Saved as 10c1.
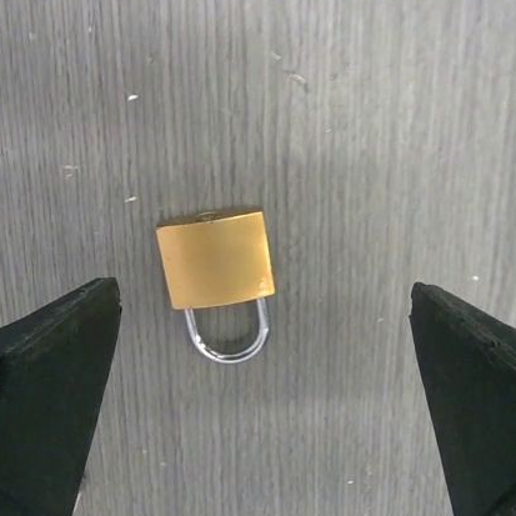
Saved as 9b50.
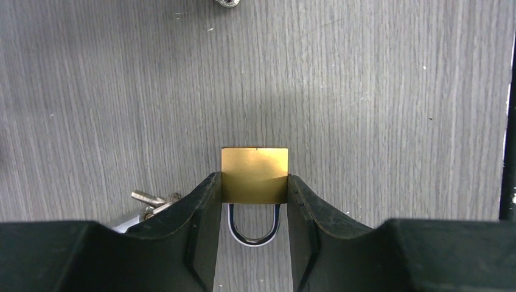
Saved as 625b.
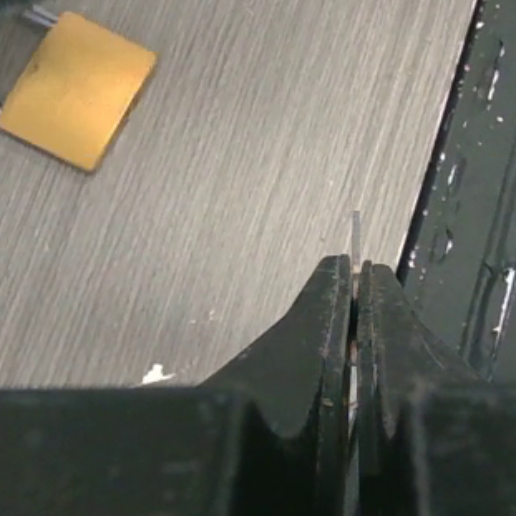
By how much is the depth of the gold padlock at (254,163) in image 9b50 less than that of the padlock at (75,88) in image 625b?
19.5 centimeters.
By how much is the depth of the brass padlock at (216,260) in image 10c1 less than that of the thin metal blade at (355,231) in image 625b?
19.5 centimeters.
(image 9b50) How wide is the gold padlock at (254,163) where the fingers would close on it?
Approximately 3.6 centimeters.
